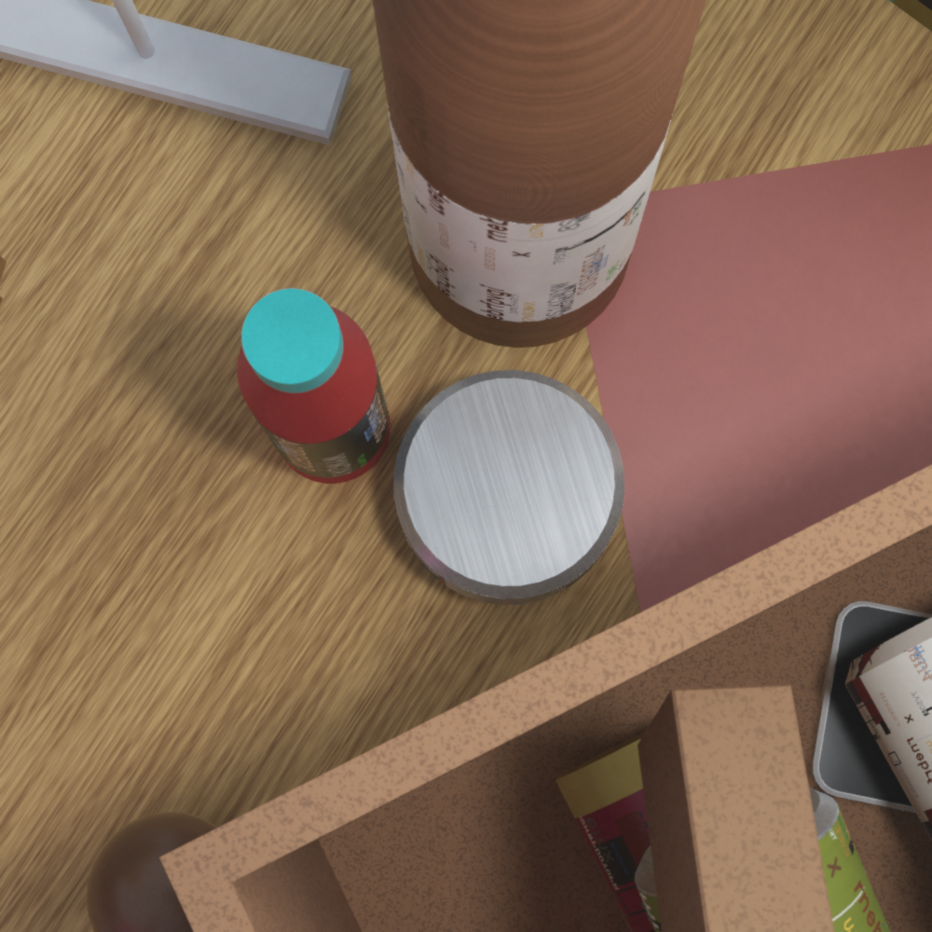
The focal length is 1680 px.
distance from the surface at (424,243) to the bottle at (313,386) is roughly 3.4 inches
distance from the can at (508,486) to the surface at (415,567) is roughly 2.2 inches
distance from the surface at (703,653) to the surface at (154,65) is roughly 12.4 inches
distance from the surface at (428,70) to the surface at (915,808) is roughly 12.3 inches
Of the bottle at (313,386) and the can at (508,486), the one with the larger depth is the can.
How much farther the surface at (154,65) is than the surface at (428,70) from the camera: 9.5 inches.
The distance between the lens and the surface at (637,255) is 26.1 inches.
